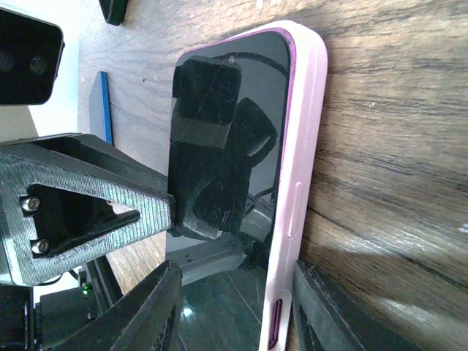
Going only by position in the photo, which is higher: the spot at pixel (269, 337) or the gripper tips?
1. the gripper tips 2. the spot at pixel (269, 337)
1
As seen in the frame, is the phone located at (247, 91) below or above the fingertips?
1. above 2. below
1
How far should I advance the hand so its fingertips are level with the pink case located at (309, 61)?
12 millimeters.
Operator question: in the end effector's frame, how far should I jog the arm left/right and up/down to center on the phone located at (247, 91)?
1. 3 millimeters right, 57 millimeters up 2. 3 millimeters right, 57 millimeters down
1
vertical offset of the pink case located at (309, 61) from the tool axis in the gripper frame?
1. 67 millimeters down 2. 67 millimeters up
2
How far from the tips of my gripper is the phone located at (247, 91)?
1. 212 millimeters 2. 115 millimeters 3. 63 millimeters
3
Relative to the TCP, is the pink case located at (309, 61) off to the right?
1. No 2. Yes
2
